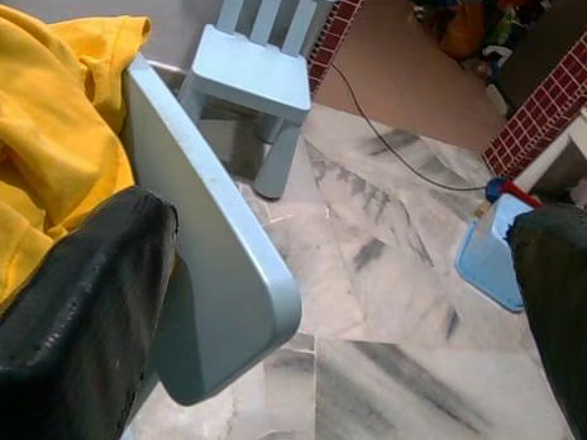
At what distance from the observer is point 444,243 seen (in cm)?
150.7

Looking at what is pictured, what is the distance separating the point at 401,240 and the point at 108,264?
1.405 meters

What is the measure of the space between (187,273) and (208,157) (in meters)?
0.097

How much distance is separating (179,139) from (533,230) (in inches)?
14.43

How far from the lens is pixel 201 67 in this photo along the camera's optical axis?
1.148 metres

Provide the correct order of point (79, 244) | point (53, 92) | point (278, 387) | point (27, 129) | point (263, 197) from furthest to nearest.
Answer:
1. point (263, 197)
2. point (278, 387)
3. point (53, 92)
4. point (27, 129)
5. point (79, 244)

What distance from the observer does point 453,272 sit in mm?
1439

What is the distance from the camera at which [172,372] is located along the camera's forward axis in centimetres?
45.9

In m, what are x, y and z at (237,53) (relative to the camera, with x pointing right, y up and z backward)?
(-0.137, 0.405, -1.246)

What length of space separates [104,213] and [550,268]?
0.244 feet

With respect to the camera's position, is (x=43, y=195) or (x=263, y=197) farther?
(x=263, y=197)

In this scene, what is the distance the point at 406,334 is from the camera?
122.9 cm

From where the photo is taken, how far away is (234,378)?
1.360ft

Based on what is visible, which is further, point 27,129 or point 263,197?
point 263,197

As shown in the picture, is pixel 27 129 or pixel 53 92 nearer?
pixel 27 129

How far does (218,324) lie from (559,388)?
34.4 centimetres

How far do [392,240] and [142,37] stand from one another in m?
1.058

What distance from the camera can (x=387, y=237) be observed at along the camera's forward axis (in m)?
1.425

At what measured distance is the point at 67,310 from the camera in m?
0.063

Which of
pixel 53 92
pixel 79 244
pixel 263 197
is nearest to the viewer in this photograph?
pixel 79 244

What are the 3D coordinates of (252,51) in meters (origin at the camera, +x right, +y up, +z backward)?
(-0.104, 0.425, -1.286)

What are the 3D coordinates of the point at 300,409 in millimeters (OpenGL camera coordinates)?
(14, -365, -1012)

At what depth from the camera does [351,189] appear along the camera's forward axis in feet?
4.915
